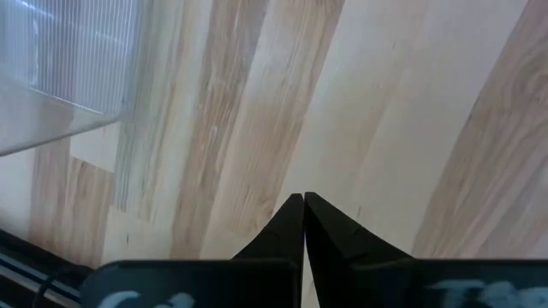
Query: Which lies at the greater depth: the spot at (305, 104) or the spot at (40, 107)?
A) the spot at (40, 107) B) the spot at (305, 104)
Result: A)
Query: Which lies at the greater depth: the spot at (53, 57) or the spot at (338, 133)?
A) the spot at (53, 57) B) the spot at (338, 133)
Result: A)
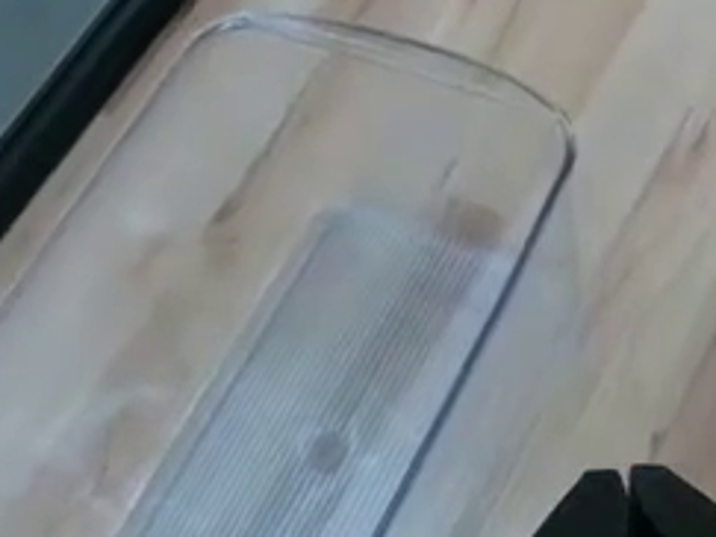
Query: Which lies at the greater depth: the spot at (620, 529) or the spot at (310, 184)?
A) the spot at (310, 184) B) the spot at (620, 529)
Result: A)
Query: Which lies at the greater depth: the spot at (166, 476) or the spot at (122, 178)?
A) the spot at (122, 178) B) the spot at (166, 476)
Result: A)
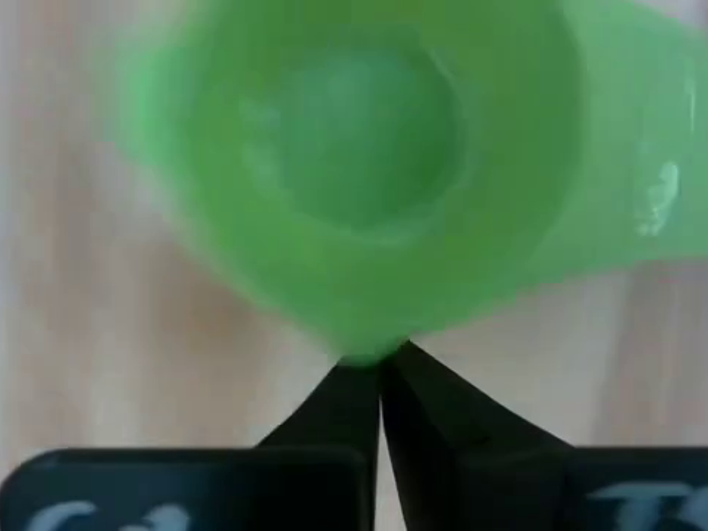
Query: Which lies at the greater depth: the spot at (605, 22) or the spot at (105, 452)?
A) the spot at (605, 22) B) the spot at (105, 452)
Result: A)
